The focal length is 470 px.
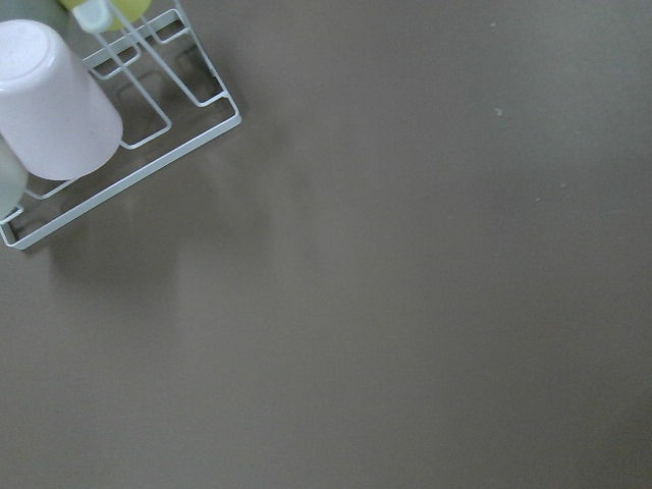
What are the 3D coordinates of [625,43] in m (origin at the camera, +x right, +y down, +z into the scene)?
(0.271, -0.185, 0.427)

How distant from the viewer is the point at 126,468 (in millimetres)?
373

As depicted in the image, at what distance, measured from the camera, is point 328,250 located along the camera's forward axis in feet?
1.319

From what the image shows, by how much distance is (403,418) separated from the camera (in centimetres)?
37.0

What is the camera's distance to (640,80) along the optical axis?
1.374 feet

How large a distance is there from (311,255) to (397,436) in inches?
6.28

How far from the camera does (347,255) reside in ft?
1.313

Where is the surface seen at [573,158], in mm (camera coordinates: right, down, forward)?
(212, -77, 407)

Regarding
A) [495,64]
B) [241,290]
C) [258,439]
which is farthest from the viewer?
[495,64]

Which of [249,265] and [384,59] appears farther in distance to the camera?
[384,59]

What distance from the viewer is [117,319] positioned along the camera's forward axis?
0.399 meters

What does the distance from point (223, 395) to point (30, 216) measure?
0.238 meters

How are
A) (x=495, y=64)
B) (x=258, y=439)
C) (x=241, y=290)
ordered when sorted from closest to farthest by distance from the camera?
(x=258, y=439) → (x=241, y=290) → (x=495, y=64)

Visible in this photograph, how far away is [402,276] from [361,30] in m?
0.236

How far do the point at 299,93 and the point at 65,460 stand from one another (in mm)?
366

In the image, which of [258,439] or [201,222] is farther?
[201,222]

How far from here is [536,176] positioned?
406 mm

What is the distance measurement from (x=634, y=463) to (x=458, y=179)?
25.6 centimetres

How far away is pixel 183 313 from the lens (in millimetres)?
397

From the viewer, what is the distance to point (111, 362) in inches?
15.40

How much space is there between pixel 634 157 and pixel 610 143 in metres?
0.023

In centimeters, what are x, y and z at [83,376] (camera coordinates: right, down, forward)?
(-20.1, 10.7, 39.0)
